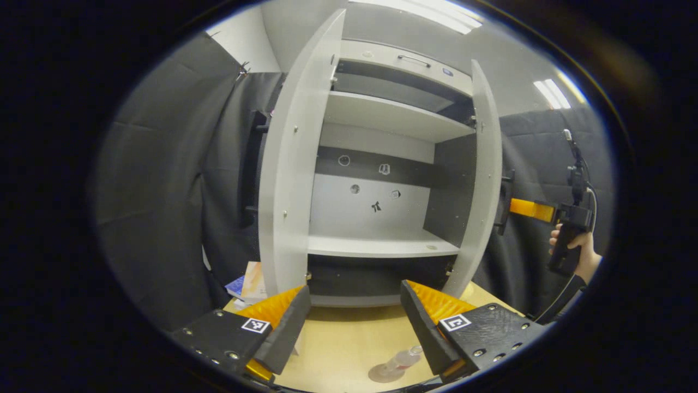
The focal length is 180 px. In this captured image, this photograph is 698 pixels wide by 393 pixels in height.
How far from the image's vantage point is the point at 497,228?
70.7 cm

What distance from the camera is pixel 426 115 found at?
0.432 metres

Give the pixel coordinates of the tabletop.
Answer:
(338, 349)

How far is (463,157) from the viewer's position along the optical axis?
50.2 cm

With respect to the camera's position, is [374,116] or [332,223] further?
[332,223]

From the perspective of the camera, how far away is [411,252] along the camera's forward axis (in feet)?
1.482

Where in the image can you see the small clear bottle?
(401,361)

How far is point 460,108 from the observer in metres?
0.477

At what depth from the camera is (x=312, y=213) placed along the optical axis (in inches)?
27.11

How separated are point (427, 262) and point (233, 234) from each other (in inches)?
38.21

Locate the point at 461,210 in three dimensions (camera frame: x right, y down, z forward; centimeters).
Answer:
(38.3, 4.2, 50.4)

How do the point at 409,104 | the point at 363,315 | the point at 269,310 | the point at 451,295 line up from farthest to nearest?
1. the point at 409,104
2. the point at 363,315
3. the point at 451,295
4. the point at 269,310

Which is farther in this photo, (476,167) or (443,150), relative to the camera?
(443,150)

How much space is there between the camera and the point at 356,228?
0.719 meters

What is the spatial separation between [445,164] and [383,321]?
740mm

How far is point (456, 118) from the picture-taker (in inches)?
20.14

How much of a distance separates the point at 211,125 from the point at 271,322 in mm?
1081

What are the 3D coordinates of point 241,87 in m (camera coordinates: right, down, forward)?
(-0.687, -0.821, 0.734)

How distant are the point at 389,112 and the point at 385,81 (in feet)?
0.545

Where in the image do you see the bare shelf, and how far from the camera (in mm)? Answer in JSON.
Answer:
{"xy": [381, 245], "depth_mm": 496}

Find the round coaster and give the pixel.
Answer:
(379, 375)
